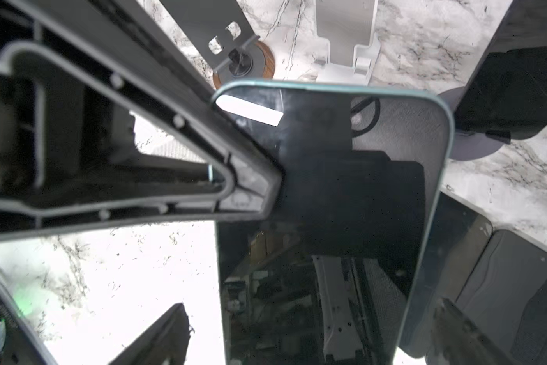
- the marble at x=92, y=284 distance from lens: 345 millimeters
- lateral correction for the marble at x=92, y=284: left
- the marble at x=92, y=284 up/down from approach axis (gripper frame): down by 194 millimeters
